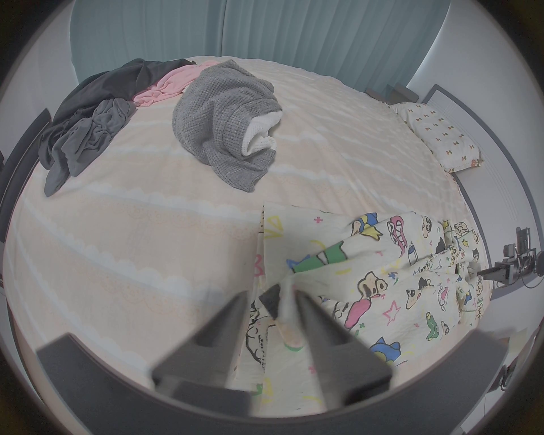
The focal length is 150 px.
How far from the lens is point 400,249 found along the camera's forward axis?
12.2 cm

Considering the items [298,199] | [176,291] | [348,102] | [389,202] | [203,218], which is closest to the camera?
[176,291]

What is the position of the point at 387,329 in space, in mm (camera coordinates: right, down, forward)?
(112, 108, 95)

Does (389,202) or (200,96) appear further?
(389,202)

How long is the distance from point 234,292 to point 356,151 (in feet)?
0.984

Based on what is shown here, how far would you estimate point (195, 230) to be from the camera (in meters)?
0.128

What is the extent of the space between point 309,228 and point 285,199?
5.5 cm

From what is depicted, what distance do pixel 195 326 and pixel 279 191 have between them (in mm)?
155

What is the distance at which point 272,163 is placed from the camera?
0.610 ft

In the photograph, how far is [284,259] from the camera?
0.335 feet

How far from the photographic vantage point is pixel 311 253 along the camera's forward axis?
0.337 feet

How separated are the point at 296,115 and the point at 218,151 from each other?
0.671ft

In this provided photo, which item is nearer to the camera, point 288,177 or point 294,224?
point 294,224

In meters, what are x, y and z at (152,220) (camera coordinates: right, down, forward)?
(-0.118, 0.003, 0.122)

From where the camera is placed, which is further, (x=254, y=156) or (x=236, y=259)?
(x=254, y=156)

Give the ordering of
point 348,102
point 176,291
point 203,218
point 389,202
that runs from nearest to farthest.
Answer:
1. point 176,291
2. point 203,218
3. point 389,202
4. point 348,102

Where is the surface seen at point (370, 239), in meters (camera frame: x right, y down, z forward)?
(0.094, 0.020, 0.122)

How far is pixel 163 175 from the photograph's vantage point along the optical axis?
0.487ft

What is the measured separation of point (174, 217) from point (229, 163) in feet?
0.265

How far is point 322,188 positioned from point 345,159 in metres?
0.094

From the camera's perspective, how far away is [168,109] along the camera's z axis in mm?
220

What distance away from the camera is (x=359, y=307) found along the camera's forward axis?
99 mm

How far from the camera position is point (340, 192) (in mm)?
177
